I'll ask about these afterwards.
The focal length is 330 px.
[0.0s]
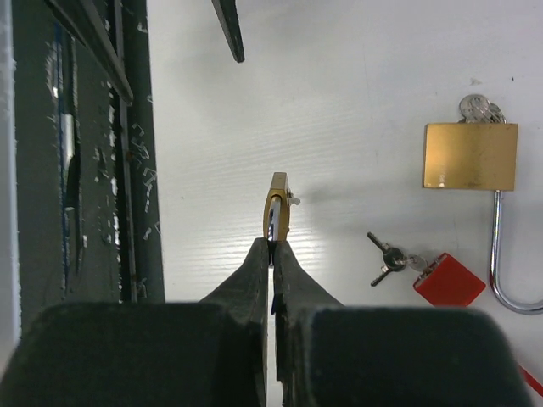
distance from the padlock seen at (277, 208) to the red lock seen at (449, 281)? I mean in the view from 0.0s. 13.7 centimeters
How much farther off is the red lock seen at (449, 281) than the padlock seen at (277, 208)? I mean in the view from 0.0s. 5.9 centimeters
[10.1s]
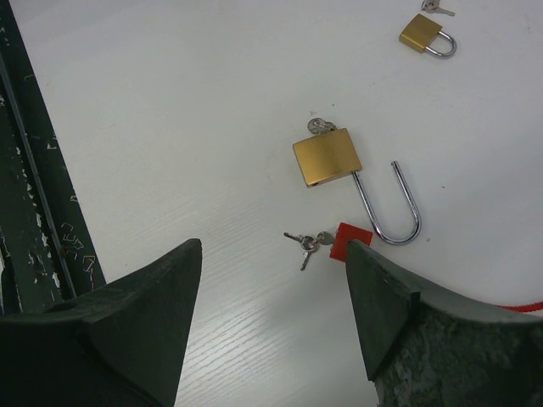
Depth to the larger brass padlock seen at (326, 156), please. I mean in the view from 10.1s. 32.0 centimeters
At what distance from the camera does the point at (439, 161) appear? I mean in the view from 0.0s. 22.7 centimeters
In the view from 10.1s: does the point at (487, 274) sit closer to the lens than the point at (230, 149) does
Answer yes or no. yes
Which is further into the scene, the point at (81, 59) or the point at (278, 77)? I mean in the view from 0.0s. the point at (81, 59)
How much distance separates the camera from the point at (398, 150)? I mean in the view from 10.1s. 33.4 centimeters
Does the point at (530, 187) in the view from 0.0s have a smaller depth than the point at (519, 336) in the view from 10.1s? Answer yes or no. no
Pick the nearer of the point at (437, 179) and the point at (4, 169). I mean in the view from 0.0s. the point at (437, 179)
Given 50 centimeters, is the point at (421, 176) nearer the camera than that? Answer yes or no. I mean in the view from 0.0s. yes
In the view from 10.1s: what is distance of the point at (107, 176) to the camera 35.6 centimeters
